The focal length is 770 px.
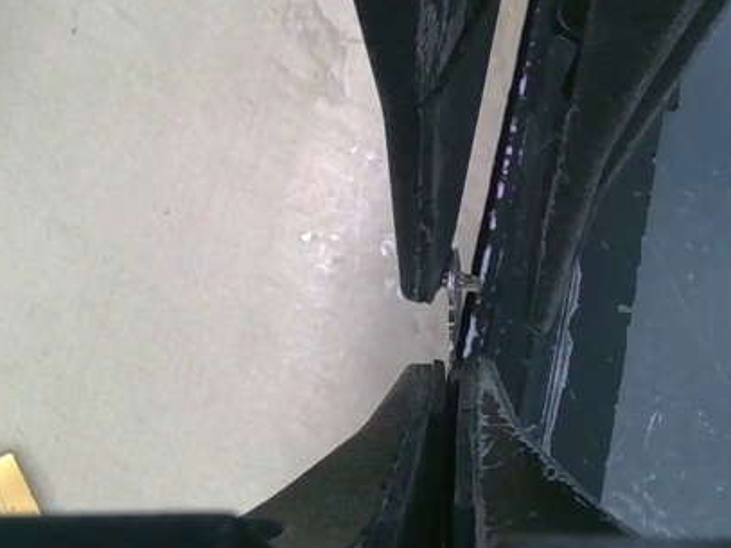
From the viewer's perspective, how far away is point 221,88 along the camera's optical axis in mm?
390

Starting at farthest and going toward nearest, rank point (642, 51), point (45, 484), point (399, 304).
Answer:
point (399, 304) → point (45, 484) → point (642, 51)

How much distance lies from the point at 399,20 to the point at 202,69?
29.5 centimetres

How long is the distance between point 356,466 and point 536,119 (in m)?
0.40

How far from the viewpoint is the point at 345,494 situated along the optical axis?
0.09 m

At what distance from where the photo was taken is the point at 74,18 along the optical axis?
1.202 ft

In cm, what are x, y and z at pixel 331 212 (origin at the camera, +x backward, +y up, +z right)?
(-40.7, 3.2, -1.6)

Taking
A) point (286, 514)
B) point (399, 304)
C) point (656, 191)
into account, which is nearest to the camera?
point (286, 514)

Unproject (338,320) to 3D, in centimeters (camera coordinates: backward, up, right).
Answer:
(-40.4, -2.4, -1.2)

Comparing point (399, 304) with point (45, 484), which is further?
point (399, 304)

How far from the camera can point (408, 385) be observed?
0.418 feet

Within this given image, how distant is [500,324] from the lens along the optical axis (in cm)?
43.7

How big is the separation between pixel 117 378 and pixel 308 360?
8.6cm

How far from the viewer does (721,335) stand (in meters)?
0.51

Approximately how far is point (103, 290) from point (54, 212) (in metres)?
0.04

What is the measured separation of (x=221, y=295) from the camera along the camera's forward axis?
15.01 inches

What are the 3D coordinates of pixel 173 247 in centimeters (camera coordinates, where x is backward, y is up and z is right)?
(-37.5, 1.3, -8.6)

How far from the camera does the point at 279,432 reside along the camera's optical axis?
1.268 ft

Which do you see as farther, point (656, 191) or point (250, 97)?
point (656, 191)

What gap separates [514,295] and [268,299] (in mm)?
143

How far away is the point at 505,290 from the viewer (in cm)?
44.1

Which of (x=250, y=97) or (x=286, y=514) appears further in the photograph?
(x=250, y=97)
